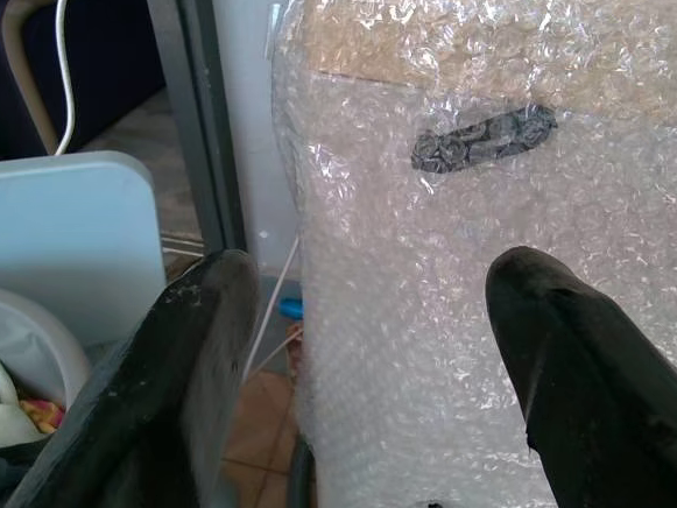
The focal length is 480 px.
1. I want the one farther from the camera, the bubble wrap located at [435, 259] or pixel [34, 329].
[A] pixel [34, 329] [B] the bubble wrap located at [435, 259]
[A]
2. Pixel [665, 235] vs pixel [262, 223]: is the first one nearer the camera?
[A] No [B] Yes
[B]
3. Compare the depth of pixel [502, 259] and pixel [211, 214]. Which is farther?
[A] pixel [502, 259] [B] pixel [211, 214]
[B]
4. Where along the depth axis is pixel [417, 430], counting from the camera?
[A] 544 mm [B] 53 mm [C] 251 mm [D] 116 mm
[C]
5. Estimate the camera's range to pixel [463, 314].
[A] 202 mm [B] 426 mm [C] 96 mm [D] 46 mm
[A]
